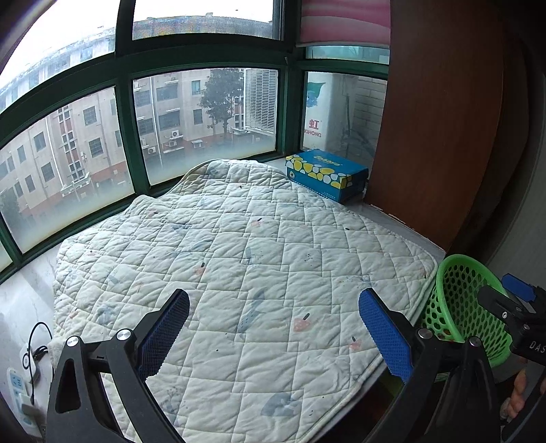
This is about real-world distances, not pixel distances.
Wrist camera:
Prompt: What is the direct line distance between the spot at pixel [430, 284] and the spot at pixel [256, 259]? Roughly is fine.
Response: 375mm

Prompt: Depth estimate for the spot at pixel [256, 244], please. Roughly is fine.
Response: 438mm

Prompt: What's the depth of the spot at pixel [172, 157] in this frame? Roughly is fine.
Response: 632mm

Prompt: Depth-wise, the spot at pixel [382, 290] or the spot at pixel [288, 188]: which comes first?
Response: the spot at pixel [382, 290]

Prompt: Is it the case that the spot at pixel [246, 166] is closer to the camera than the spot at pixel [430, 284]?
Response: nope

